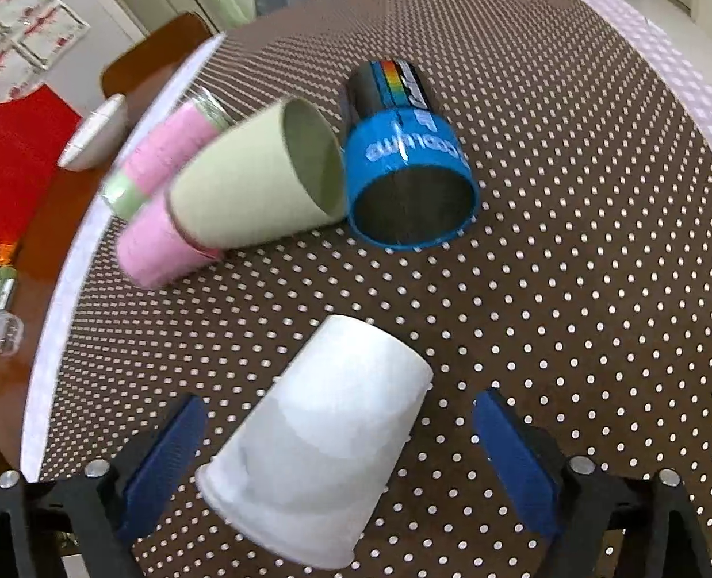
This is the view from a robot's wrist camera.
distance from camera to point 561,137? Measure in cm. Looks like 19.5 centimeters.
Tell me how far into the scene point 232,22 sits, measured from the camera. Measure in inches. Depth: 65.6 inches.
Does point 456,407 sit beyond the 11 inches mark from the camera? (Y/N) N
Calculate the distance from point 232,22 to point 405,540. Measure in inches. They're about 98.1 inches apart.
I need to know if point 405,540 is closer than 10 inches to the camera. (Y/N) Y
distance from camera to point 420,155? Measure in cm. That's 14.3 centimeters.
